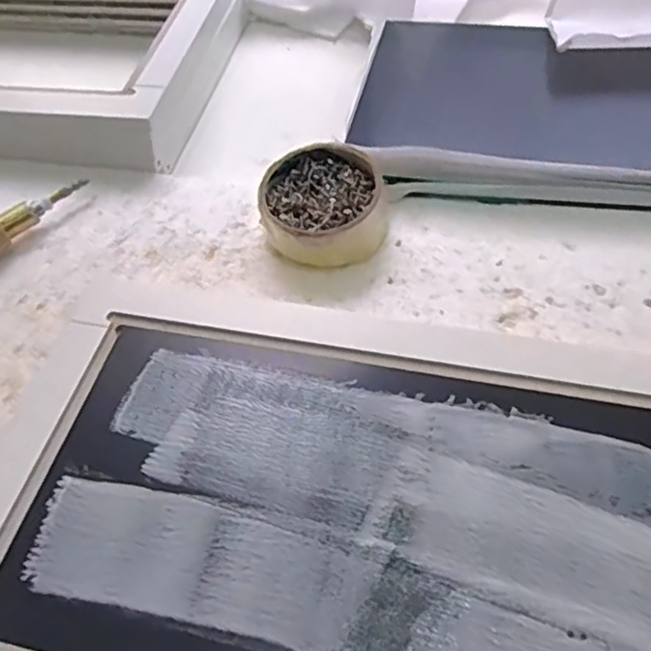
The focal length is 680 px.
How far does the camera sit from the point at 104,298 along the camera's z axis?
1.481ft

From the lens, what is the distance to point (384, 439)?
1.204ft

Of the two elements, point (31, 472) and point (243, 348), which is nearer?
point (31, 472)

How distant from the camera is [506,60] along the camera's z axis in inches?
36.04

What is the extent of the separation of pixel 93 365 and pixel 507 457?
250 millimetres

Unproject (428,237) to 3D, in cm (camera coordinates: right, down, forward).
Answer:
(7.2, -6.2, 47.4)

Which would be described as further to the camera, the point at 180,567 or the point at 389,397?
the point at 389,397

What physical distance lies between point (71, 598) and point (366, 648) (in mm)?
145

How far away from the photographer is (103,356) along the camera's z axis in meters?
0.423

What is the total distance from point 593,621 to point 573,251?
240mm

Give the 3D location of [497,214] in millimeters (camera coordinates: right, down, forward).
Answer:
(123, -79, 483)

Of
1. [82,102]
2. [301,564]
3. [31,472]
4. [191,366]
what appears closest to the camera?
[301,564]

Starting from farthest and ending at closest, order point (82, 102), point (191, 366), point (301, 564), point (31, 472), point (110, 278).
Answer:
point (82, 102)
point (110, 278)
point (191, 366)
point (31, 472)
point (301, 564)

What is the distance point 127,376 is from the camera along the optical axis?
409mm

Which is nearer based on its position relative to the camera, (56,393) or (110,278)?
(56,393)

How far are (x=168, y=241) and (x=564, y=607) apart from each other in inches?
13.58

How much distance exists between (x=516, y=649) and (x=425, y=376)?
0.149m

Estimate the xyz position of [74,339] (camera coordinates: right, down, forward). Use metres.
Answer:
(-0.160, 0.009, 0.432)

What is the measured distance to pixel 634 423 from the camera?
0.366 meters

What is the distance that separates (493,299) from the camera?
0.437 metres

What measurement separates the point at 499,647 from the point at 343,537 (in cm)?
8.6

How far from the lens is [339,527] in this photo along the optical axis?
0.341 meters

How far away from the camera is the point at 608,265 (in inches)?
17.51
